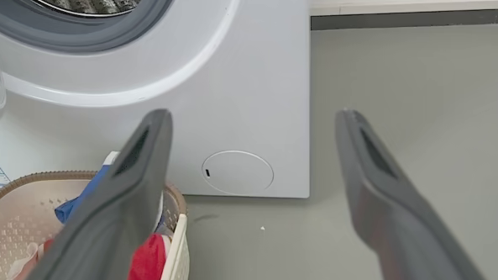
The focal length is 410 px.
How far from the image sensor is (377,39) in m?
1.063

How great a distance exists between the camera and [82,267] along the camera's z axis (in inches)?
2.77

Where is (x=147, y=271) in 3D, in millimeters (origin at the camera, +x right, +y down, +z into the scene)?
(-126, 159, 527)

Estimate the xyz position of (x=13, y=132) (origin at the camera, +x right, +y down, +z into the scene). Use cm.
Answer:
(-37.5, -1.3, 65.3)

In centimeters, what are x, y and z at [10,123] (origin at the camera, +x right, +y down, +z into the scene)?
(-36.9, -2.7, 63.5)

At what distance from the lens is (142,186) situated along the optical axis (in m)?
0.088

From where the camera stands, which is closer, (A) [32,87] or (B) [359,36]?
(A) [32,87]

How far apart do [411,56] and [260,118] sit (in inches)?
23.57

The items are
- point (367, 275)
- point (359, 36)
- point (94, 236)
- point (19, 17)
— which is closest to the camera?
point (94, 236)

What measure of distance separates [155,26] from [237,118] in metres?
0.165

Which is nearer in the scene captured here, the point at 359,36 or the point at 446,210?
the point at 446,210

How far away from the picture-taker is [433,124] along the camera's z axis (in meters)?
0.832

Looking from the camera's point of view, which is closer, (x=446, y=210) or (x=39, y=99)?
(x=39, y=99)

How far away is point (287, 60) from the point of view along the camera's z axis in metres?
0.502

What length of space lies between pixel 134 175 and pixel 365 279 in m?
0.601

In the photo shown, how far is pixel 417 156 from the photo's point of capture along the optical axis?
78.0 cm

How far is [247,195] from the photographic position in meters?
0.707

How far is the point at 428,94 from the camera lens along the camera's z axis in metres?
0.895

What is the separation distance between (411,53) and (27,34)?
2.778 ft

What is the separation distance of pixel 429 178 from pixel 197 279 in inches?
16.90

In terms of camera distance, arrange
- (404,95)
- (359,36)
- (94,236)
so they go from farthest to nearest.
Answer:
(359,36)
(404,95)
(94,236)

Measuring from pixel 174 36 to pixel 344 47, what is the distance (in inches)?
25.58

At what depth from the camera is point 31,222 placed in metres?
0.650
